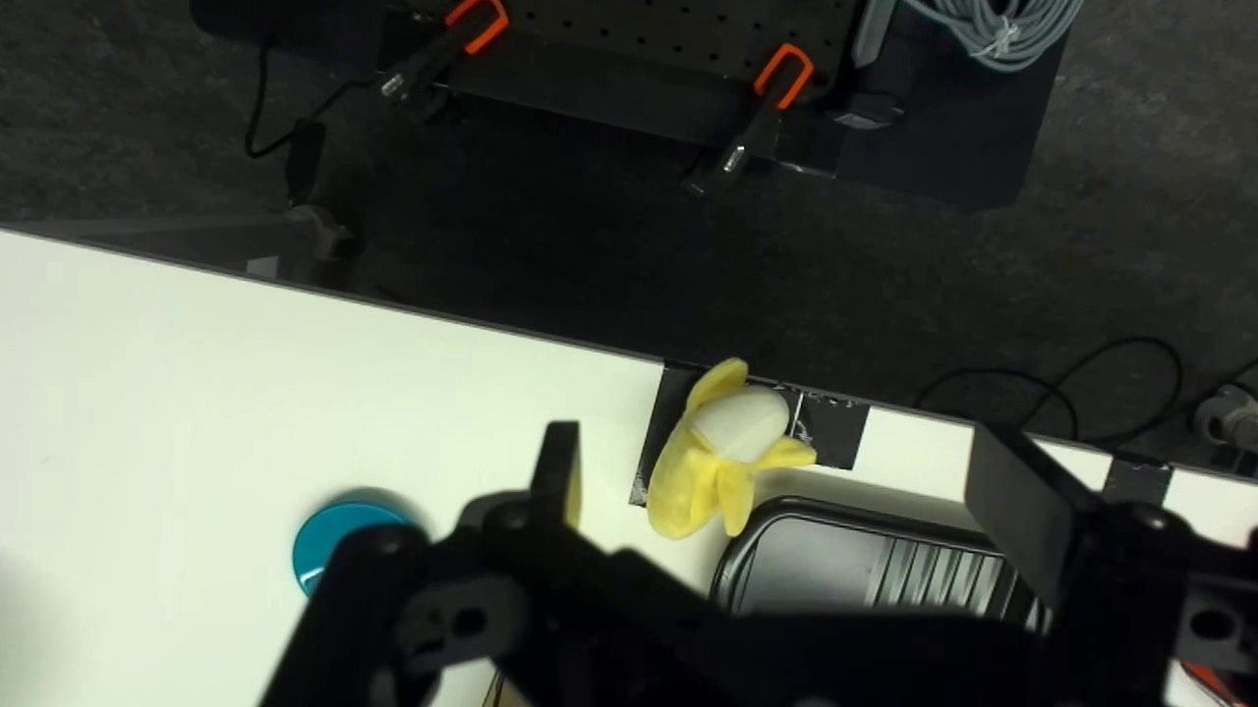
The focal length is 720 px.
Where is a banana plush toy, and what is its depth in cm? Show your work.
Position in the image: (727, 443)
Endpoints: (649, 522), (781, 397)
Span in the image = √((781 − 649)² + (522 − 397)²) = 182 px
True span ≈ 11.8 cm
Distance = focal length × true span ÷ span in the image = 720 × 11.8 ÷ 182 = 46.7 cm
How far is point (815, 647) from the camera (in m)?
0.09
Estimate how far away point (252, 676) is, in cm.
55.6
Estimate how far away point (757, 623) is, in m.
0.08
